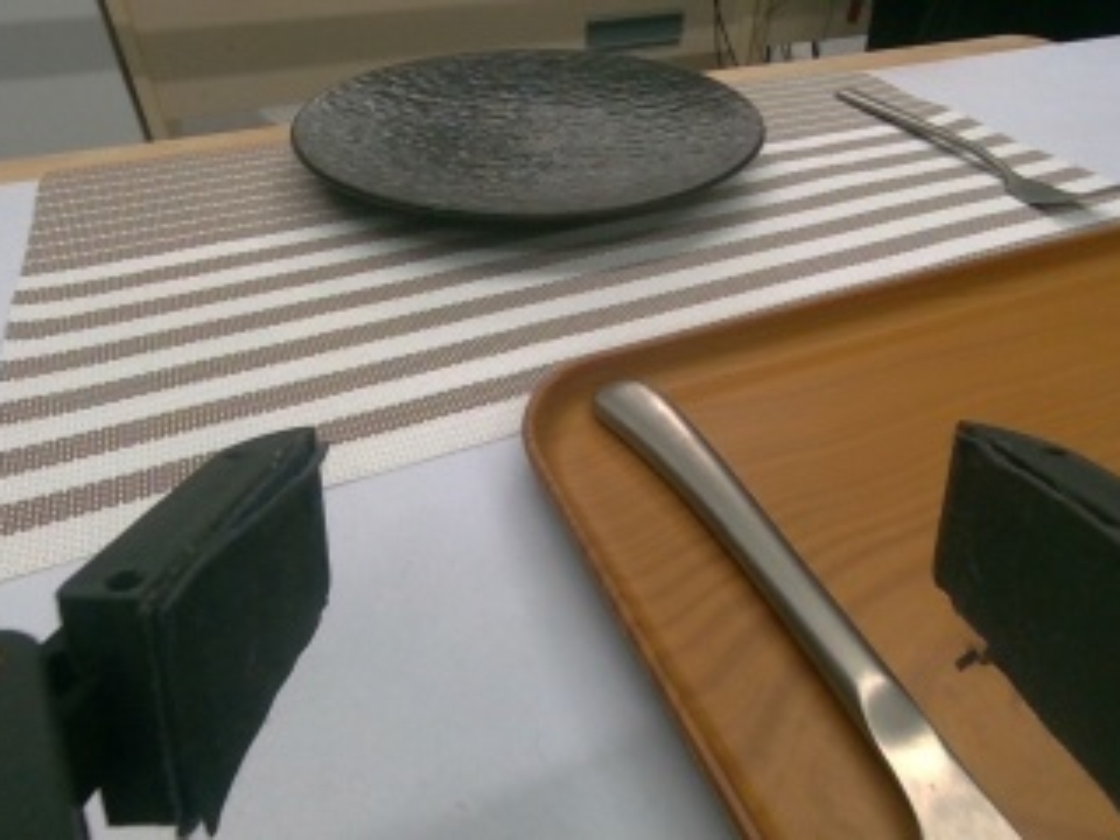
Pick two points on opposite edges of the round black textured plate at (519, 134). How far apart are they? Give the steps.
Actual size ≈ 19.9 cm
Edges: (292, 134), (761, 134)
Size in pixels = 761 - 292 = 469 px
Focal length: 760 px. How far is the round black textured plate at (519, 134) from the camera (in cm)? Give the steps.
Distance = focal length * actual size / size in pixels = 760 * 19.9 / 469 = 32.2 cm
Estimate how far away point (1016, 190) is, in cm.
33.4
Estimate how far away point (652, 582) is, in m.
0.17
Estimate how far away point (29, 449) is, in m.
0.20
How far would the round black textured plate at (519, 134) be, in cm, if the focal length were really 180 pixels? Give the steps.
Distance = focal length * actual size / size in pixels = 180 * 19.9 / 469 = 7.6 cm
